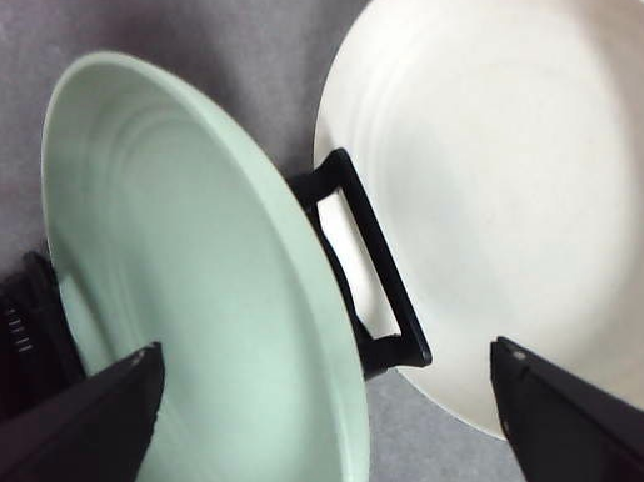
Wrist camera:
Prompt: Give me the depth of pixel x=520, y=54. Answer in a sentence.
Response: Pixel x=520, y=54 has a depth from the camera of 0.228 m.

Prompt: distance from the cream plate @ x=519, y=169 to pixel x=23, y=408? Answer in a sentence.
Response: As the crow flies, the cream plate @ x=519, y=169 to pixel x=23, y=408 is 0.250 m.

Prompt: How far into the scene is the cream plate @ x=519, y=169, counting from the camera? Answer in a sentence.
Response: The range from the camera to the cream plate @ x=519, y=169 is 0.245 m.

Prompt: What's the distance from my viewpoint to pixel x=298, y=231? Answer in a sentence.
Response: The camera is separated from pixel x=298, y=231 by 0.146 m.

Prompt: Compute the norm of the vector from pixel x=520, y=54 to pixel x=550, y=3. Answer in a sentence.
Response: The distance separating pixel x=520, y=54 and pixel x=550, y=3 is roughly 0.026 m.

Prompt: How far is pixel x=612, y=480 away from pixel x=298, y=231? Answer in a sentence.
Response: The estimated distance from pixel x=298, y=231 to pixel x=612, y=480 is 0.087 m.

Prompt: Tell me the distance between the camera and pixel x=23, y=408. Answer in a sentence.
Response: Pixel x=23, y=408 lies at roughly 0.266 m from the camera.

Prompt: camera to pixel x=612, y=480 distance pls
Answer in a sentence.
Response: From the look of it, pixel x=612, y=480 is 0.087 m from the camera.

